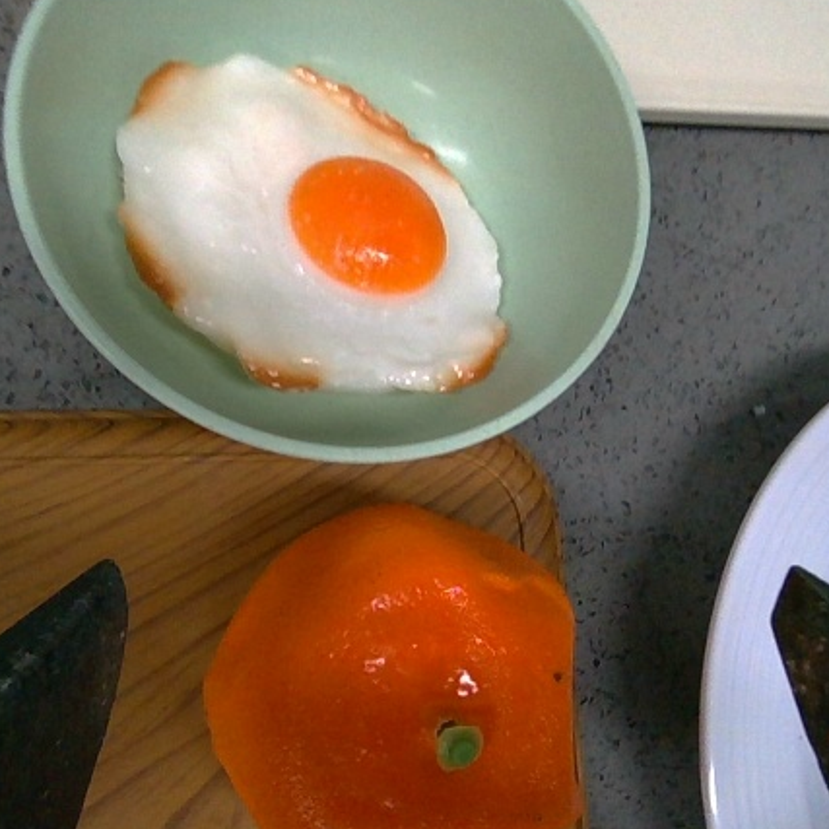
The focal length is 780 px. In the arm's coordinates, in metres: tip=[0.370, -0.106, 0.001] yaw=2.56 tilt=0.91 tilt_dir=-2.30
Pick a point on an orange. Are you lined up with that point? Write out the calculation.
Orange: at (404, 705)
Spot straight below the gripper: (395, 626)
Offset right in the image ≈ 0.001 m
Offset up in the image ≈ -0.012 m
Image right, in the arm's axes = (cos(yaw), sin(yaw)) = (cos(2.56), sin(2.56)) = (-0.836, 0.549)
Image up, in the arm's axes = (-sin(yaw), cos(yaw)) = (-0.549, -0.836)
Move = offset right × image right + offset up × image up = 0.001 × (-0.836, 0.549) + (-0.012) × (-0.549, -0.836) = (0.006, 0.011) m
Goal = tip + move = (0.370, -0.106) + (0.006, 0.011) = (0.376, -0.095) m
Length of the move = √(0.006² + 0.011²) = 0.013 m
Lined up (within 0.02 m)? 0.013 < 0.02, so yes
